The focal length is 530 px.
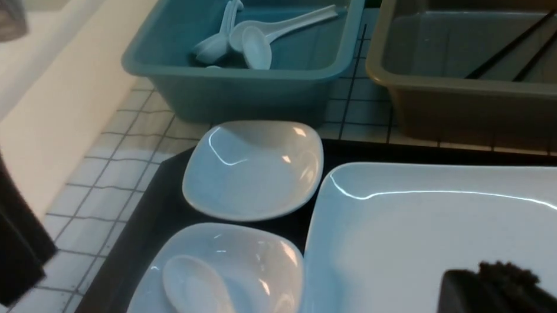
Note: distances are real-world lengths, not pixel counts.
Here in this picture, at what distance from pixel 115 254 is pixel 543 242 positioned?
347 millimetres

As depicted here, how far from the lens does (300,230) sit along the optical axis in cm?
46.9

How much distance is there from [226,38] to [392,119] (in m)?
0.233

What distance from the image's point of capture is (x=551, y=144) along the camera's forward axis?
49.1 cm

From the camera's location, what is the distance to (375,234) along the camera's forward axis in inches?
17.96

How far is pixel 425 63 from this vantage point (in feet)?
2.030

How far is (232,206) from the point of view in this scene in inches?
19.50

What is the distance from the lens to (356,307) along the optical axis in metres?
0.411

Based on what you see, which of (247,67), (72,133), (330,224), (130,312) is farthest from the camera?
(247,67)

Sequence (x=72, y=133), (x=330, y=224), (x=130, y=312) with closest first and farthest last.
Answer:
(x=130, y=312), (x=330, y=224), (x=72, y=133)

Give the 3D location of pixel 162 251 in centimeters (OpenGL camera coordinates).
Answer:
(-9.5, -7.8, -43.9)

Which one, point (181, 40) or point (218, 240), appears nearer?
point (218, 240)

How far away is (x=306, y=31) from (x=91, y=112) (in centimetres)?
29.2

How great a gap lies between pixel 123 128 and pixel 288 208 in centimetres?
24.5

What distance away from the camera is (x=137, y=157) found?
22.41 inches

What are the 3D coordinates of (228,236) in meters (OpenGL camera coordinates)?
(-0.042, -0.067, -0.446)

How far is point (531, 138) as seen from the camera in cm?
48.9

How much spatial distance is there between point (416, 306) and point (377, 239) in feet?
0.225

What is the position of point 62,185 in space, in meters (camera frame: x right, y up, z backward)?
(-0.219, -0.029, -0.544)

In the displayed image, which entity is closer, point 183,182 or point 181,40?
point 183,182

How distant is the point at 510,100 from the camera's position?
0.449 meters

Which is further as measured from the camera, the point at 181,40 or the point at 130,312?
the point at 181,40

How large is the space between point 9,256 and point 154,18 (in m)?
0.397
